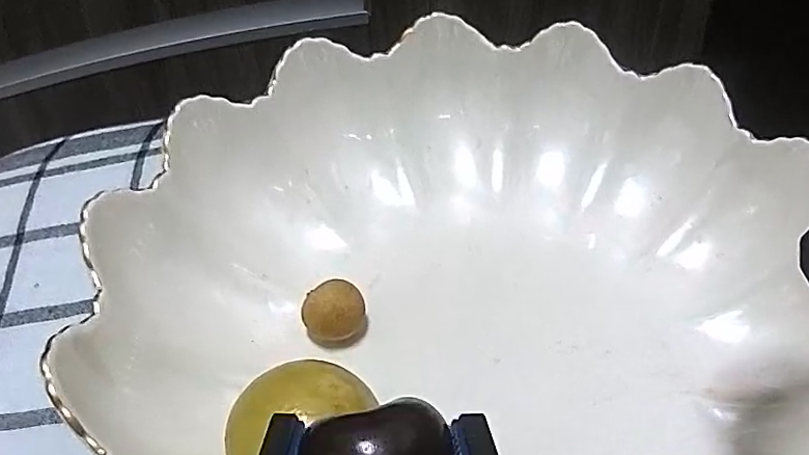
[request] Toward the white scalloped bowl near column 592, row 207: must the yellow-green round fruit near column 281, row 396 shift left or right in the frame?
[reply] right
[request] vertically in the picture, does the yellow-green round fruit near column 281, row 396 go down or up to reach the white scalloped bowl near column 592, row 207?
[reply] up
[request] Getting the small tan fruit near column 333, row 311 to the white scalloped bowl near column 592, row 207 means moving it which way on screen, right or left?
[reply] right
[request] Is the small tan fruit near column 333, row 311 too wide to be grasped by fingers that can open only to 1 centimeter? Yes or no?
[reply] yes
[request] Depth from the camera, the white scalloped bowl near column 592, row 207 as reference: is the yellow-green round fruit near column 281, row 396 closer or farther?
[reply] closer
